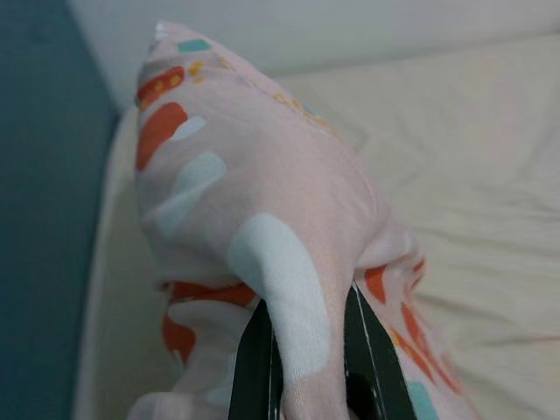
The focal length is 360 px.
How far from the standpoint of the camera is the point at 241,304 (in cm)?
11.3

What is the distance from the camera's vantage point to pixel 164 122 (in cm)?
19.4

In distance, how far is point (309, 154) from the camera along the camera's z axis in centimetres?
12.3

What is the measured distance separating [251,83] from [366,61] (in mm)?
824

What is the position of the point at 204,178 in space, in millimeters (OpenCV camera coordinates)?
(-30, -13, 138)

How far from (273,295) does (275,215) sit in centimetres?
2.1

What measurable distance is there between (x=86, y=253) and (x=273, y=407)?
56.9cm

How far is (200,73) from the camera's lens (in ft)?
0.72

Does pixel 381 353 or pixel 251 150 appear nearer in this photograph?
pixel 381 353

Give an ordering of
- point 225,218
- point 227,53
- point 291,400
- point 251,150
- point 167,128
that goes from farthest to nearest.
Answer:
point 227,53 → point 167,128 → point 251,150 → point 225,218 → point 291,400

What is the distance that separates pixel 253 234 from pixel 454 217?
57.9 centimetres

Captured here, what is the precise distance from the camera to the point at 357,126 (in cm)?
76.4

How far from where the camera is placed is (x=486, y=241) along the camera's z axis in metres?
0.55

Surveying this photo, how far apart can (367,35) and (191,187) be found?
35.42 inches

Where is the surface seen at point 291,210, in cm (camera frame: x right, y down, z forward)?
(0.2, -0.1, 8.6)

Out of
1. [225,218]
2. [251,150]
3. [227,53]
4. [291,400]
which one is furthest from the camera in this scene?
[227,53]

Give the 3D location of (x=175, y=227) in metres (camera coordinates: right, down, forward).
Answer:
(-0.041, 0.006, 0.138)

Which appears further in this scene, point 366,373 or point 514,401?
point 514,401

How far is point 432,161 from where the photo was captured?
675 millimetres

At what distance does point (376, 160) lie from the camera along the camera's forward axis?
688 millimetres

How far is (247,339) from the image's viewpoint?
7.2 cm

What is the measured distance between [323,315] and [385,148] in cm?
68.6

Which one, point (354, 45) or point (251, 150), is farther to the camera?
point (354, 45)
